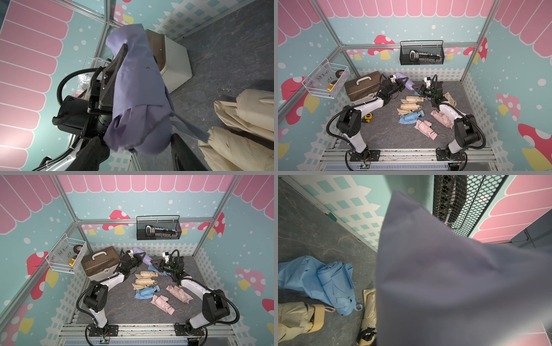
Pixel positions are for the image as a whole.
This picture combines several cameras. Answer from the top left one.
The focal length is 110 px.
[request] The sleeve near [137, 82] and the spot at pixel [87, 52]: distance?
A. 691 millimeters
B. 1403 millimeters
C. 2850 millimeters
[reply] A
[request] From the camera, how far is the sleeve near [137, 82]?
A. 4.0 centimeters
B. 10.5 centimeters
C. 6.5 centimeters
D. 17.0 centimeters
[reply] B
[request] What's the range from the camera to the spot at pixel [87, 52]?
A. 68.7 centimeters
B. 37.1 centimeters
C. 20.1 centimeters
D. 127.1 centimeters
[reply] A
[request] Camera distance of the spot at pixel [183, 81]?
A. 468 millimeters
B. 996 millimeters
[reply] A
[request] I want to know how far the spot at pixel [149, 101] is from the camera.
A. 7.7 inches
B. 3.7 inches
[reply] B
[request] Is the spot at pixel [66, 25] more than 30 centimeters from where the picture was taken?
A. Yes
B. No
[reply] A
